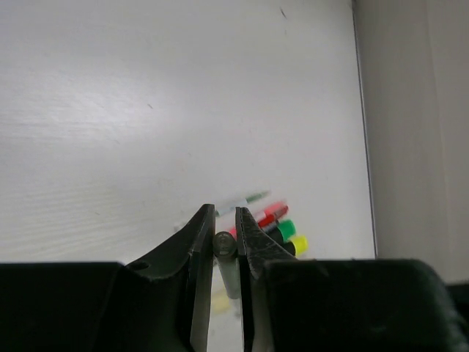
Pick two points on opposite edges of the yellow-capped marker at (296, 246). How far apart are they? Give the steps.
Physical size ≈ 3.1 cm
Endpoints: (290, 237), (302, 253)
Size in pixels = sqrt((302 - 290)^2 + (253 - 237)^2) = 20 px
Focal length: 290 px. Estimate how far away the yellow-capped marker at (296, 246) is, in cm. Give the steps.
Distance = focal length * physical size / size in pixels = 290 * 3.1 / 20 = 45.0 cm
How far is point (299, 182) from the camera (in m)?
0.460
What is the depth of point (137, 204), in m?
0.276
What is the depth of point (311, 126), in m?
0.492
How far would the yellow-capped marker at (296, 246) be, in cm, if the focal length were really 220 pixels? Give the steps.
Distance = focal length * physical size / size in pixels = 220 * 3.1 / 20 = 34.1 cm
